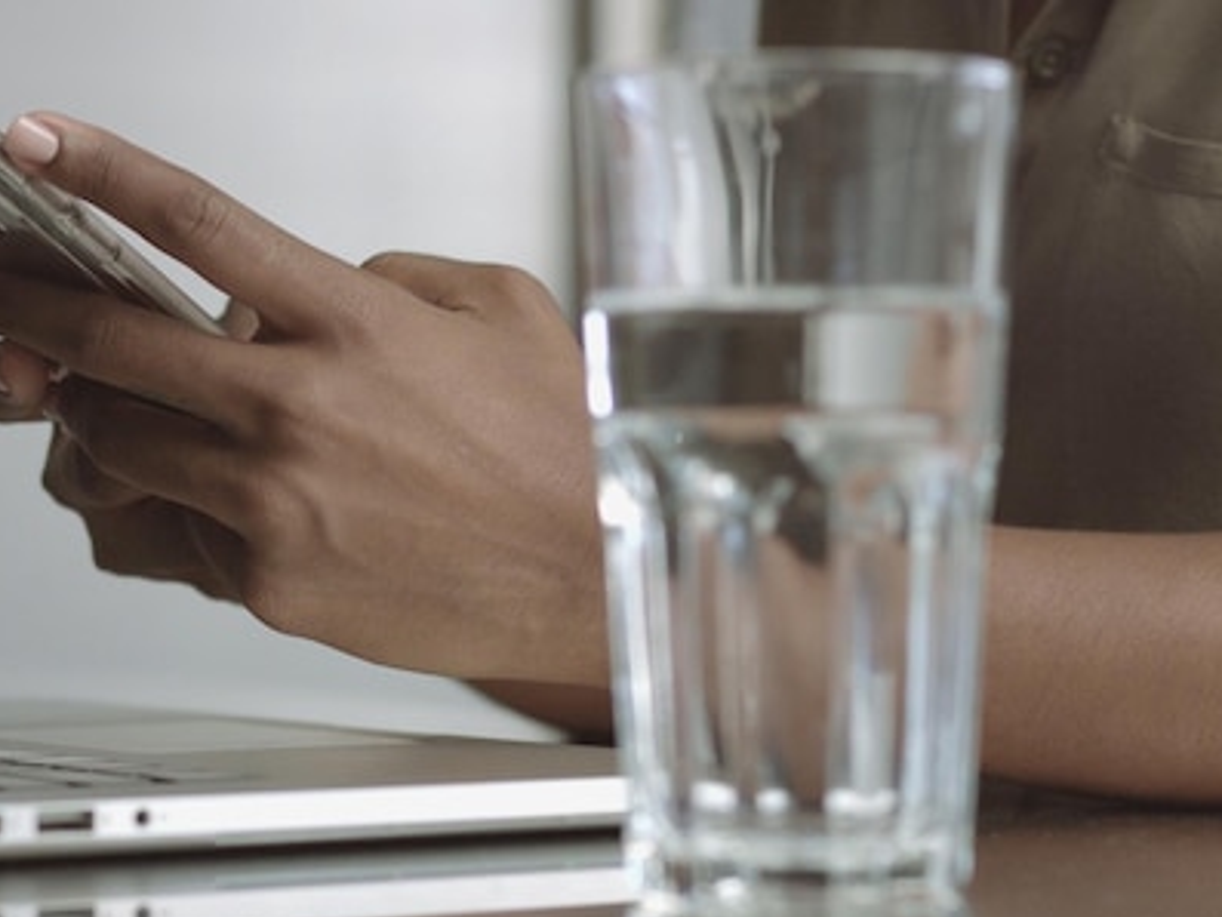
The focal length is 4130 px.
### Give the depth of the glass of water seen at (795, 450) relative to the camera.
77cm

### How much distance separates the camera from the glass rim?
75cm

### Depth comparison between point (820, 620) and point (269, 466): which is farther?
point (269, 466)

